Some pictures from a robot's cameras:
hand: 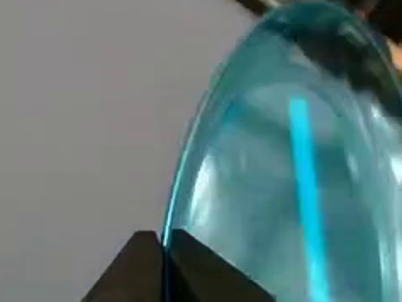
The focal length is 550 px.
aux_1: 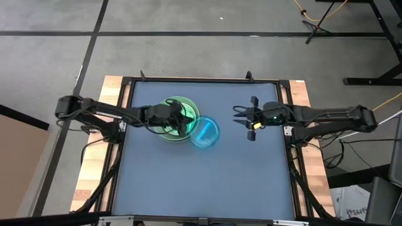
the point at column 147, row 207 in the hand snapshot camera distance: 343 mm
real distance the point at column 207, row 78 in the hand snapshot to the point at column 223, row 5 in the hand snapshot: 124 mm
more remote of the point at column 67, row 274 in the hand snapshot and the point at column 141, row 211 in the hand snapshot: the point at column 141, row 211 in the hand snapshot
